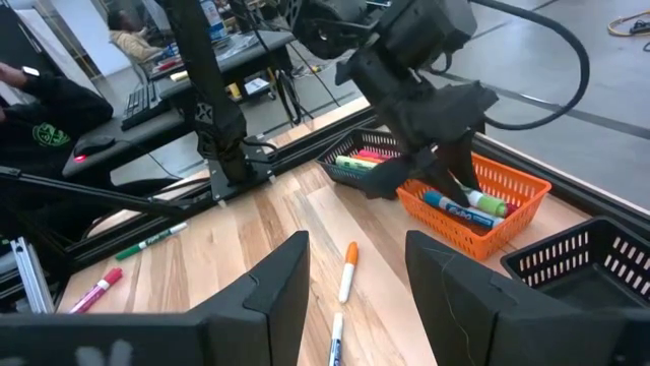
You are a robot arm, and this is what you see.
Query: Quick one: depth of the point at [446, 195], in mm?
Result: 378 millimetres
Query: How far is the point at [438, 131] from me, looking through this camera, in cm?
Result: 32.0 centimetres
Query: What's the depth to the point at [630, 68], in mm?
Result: 2093 millimetres
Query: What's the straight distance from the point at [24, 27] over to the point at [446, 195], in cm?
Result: 451.8 centimetres
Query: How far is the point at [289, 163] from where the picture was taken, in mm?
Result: 662 millimetres
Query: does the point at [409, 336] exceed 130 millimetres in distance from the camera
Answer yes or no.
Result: Yes
